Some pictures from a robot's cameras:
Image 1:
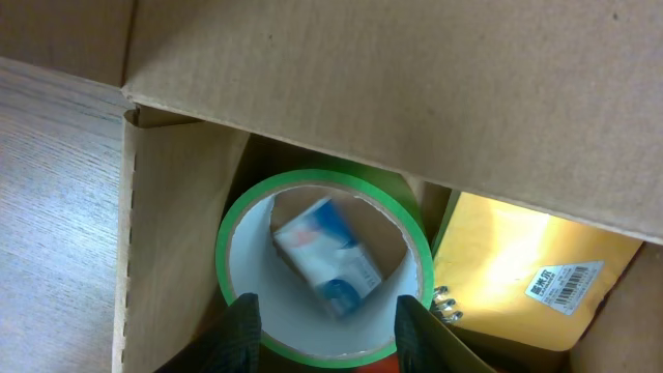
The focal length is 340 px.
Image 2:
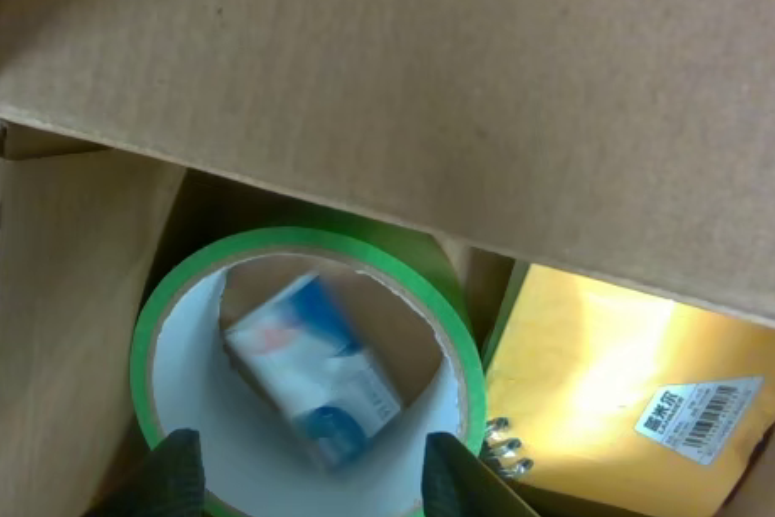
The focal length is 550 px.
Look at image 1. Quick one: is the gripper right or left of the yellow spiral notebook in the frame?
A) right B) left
B) left
